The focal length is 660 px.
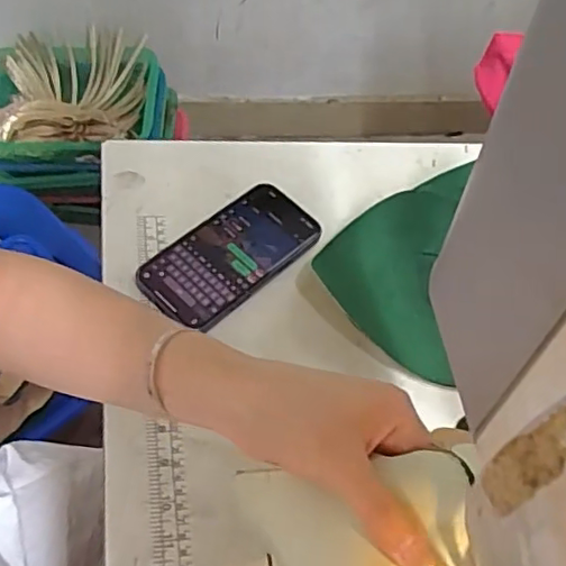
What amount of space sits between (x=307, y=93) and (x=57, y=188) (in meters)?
0.72

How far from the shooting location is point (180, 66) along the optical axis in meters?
1.58

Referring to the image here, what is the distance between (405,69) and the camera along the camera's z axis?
5.687 feet

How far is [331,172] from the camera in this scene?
2.205 ft

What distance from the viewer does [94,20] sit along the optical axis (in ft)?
4.84

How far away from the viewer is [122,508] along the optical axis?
461 mm

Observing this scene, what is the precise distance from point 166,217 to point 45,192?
88.3 cm

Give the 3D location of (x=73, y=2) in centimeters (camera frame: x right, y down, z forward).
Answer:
(-46.7, -62.5, 144.4)

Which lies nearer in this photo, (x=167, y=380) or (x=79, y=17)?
(x=167, y=380)

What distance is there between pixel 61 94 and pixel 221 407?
125.9cm

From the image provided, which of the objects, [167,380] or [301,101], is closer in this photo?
[167,380]

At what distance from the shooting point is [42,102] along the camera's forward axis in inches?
53.24

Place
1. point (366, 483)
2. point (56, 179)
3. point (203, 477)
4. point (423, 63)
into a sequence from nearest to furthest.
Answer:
point (366, 483) < point (203, 477) < point (56, 179) < point (423, 63)

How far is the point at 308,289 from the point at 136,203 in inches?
6.96

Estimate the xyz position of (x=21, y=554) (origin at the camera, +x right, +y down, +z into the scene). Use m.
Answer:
(-0.221, 0.230, 0.565)

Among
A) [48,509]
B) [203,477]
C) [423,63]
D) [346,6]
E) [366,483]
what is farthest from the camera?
[423,63]

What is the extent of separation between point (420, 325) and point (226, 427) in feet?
0.94

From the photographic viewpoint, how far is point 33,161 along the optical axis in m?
1.32

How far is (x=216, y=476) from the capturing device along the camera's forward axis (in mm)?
484

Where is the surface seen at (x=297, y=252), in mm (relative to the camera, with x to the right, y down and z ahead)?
(12, -28, 593)

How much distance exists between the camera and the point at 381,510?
11.51 inches

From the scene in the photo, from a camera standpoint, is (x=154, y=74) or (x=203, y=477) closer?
(x=203, y=477)

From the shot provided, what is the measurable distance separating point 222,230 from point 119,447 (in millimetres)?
206
